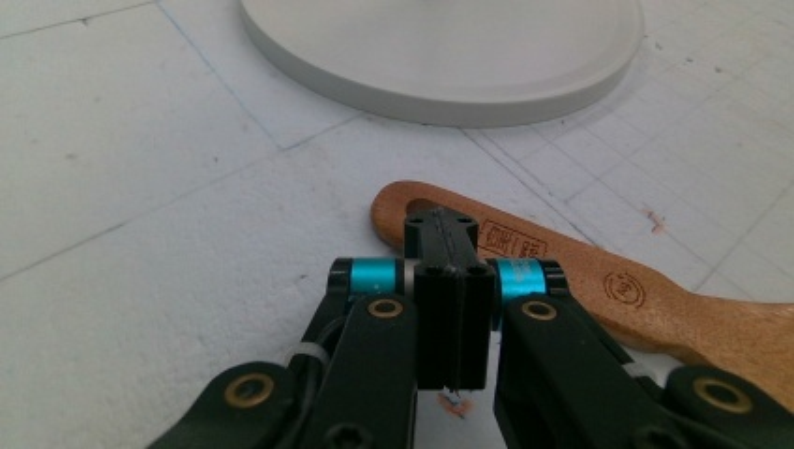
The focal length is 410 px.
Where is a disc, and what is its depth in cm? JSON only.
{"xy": [454, 62], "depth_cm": 16.9}
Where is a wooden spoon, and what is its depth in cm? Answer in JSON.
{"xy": [712, 333], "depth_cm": 9.2}
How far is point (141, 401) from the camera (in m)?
0.097
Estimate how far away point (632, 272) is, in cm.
11.4
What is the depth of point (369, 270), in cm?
7.2
